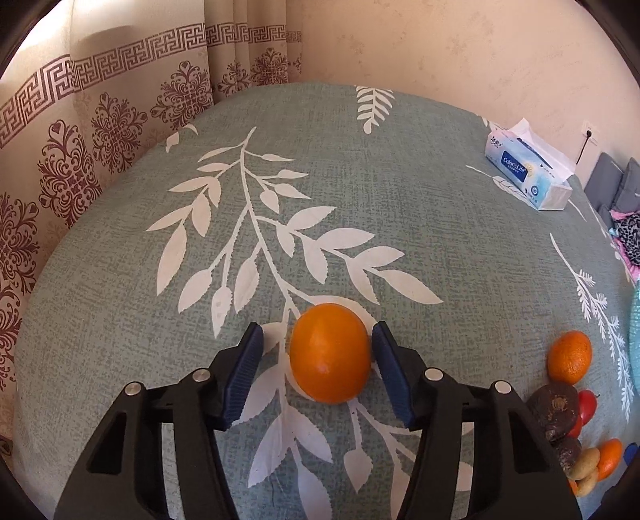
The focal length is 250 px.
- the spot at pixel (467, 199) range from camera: 20 cm
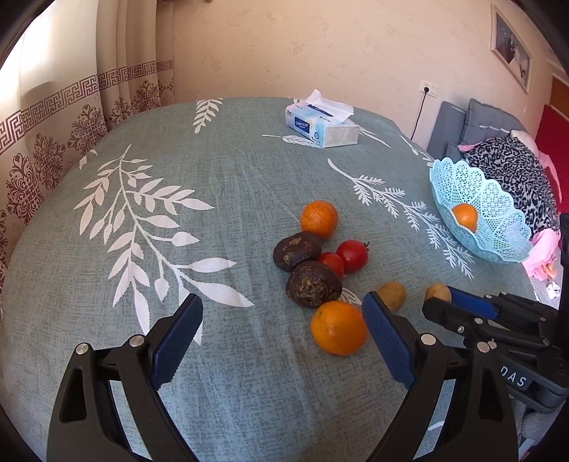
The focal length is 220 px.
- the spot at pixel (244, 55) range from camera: 79 cm
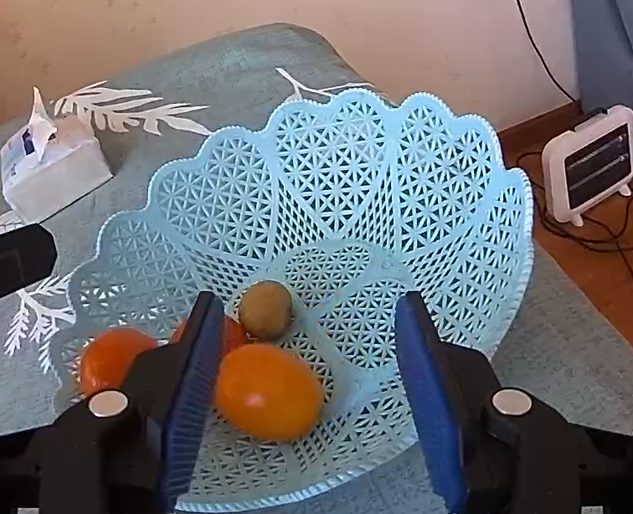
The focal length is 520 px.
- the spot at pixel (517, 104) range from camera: 143 cm
